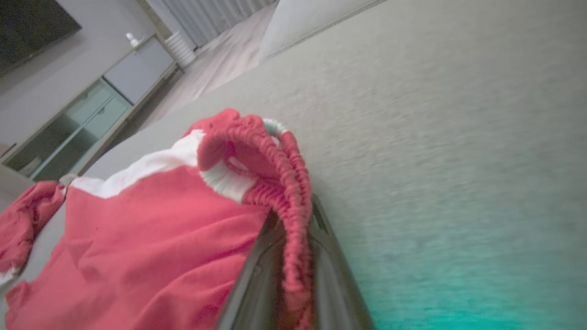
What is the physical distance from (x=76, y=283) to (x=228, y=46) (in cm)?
288.2

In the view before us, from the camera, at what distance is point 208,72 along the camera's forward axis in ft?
7.089

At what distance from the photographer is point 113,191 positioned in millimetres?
201

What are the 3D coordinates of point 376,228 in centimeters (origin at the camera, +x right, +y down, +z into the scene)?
(3.4, 1.9, 9.4)

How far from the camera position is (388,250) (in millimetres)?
88

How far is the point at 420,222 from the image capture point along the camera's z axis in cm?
8.8

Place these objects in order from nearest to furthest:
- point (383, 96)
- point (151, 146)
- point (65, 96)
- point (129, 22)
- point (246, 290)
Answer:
point (246, 290)
point (383, 96)
point (151, 146)
point (65, 96)
point (129, 22)

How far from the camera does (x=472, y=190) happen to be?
85 millimetres

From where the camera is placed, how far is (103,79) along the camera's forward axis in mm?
1863

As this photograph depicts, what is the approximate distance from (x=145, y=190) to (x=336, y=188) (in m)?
0.140

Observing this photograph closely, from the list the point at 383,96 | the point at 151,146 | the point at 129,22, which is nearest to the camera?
the point at 383,96

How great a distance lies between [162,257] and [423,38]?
0.210 metres

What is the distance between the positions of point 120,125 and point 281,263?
2434mm

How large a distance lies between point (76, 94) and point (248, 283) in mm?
2406

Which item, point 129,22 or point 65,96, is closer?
point 65,96

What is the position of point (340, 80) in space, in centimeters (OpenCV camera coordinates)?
(3.4, -7.6, 16.6)

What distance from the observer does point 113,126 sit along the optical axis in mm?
1872

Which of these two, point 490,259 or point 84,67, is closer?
point 490,259

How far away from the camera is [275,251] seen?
75 mm

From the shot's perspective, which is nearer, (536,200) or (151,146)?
(536,200)

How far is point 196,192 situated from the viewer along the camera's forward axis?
14.7 cm

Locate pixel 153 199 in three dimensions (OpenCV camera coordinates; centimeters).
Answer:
(-9.9, 1.2, 15.8)

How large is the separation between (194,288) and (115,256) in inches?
2.76
